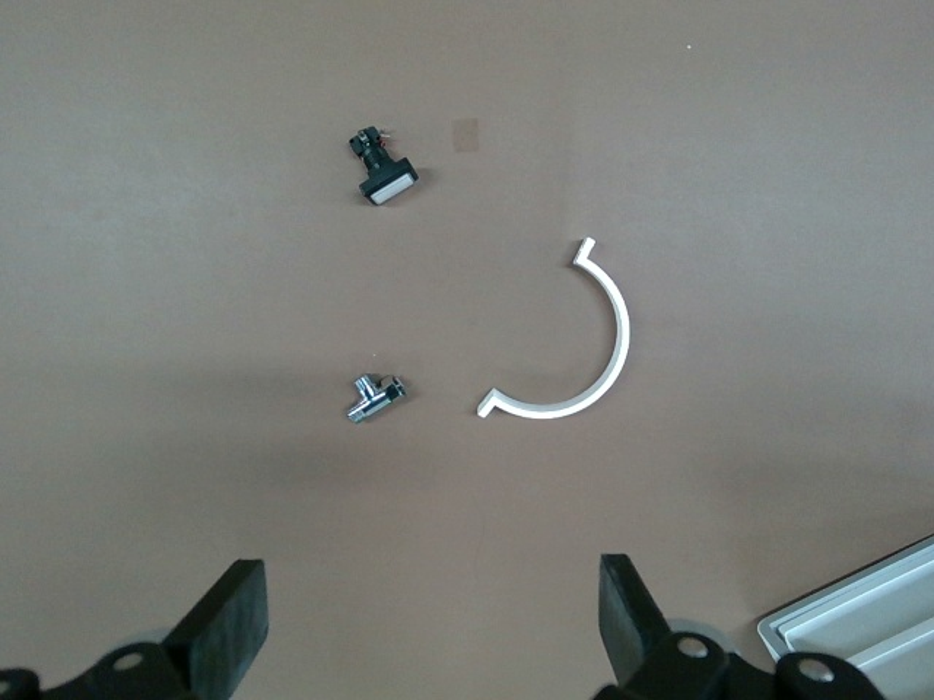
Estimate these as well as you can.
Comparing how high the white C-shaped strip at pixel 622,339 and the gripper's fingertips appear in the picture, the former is higher.
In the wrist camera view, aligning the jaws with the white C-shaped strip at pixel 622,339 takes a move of 15 centimetres to the right and 5 centimetres up.
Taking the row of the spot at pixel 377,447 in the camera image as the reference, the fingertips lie below it.
